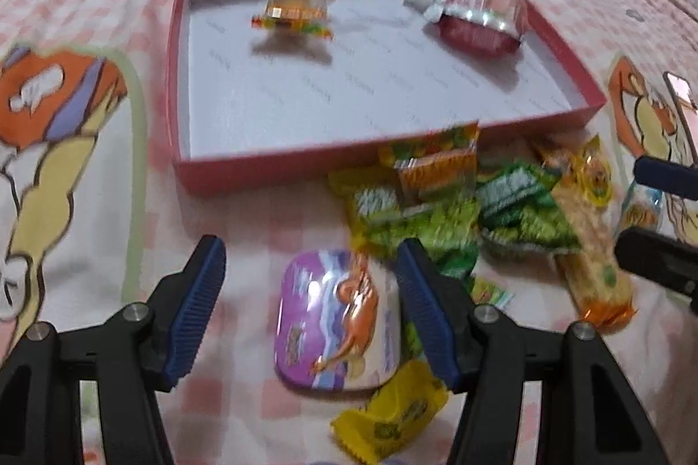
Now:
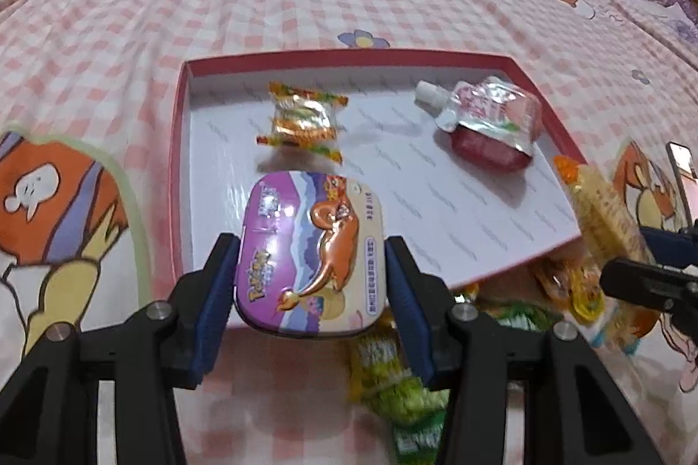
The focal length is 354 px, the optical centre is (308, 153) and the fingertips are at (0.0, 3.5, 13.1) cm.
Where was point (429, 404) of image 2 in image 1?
[444, 244]
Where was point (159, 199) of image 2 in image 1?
[158, 79]
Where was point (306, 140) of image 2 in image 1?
[298, 20]
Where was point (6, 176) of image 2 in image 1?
[13, 80]
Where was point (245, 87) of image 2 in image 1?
out of view
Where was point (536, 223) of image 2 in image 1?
[531, 107]
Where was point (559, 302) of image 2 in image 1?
[562, 178]
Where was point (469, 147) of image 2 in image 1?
[457, 36]
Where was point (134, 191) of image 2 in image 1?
[135, 67]
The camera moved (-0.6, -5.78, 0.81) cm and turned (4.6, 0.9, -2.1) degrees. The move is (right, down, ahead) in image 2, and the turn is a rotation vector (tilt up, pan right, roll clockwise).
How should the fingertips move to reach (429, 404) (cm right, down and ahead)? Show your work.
Same point in image 1: (444, 244)
Lens distortion: too large to triangulate
Estimated depth ≈ 12.0 cm
Right of the camera ≈ 5.3 cm
Down from the camera ≈ 11.0 cm
From the fingertips = (right, down, depth) − fingertips = (5.3, 11.0, 12.0) − (0.0, 3.5, 13.1) = (5.3, 7.5, -1.1) cm
Between the fingers? no
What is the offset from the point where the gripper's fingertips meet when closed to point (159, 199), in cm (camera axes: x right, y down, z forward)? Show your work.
Same point in image 1: (158, 79)
Lens distortion: too large to triangulate
Estimated depth ≈ 18.3 cm
Right of the camera ≈ -8.2 cm
Down from the camera ≈ 2.5 cm
From the fingertips = (right, down, depth) − fingertips = (-8.2, 2.5, 18.3) − (0.0, 3.5, 13.1) = (-8.2, -1.0, 5.2) cm
Between the fingers? no
